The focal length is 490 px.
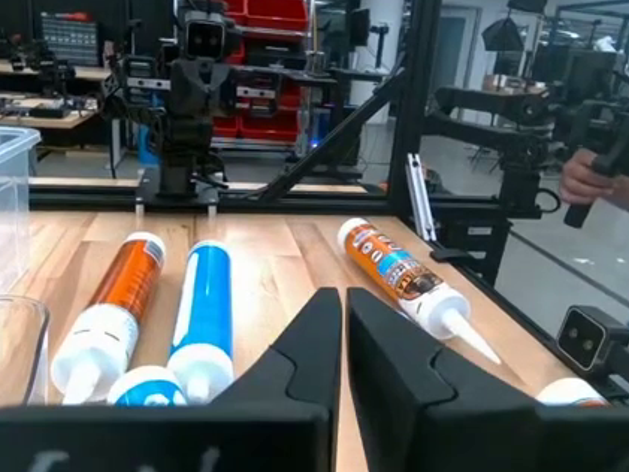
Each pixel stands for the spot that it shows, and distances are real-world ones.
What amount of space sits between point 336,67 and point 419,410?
4185mm

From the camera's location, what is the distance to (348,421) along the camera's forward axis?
352 millimetres

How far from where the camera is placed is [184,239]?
0.640m

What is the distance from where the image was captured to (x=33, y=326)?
42.0 cm

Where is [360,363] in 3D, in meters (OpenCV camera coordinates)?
(0.008, 0.023, 0.089)

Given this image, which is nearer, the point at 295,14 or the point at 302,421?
the point at 302,421

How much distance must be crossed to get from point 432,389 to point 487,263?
0.876 meters

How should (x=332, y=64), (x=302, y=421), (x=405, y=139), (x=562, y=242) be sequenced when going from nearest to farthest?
1. (x=302, y=421)
2. (x=405, y=139)
3. (x=562, y=242)
4. (x=332, y=64)

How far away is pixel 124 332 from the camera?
0.362m

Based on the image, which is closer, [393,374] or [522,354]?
[393,374]

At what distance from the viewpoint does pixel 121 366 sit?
1.122ft

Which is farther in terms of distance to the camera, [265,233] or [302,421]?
[265,233]

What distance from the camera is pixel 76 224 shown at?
65.5 cm

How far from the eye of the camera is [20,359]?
37.8cm

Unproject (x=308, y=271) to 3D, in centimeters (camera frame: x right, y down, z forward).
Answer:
(-0.8, 4.2, 58.8)

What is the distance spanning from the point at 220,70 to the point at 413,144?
1.147 feet

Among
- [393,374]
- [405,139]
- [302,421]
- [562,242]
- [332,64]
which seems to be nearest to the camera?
[302,421]

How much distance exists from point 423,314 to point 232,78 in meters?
0.359

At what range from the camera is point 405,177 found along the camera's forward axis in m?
0.802

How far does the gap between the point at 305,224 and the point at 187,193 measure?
0.189 m

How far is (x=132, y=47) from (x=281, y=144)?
4.825 ft

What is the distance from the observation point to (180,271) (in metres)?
0.553

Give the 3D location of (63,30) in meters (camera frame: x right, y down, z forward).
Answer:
(-2.140, -1.753, 4.002)
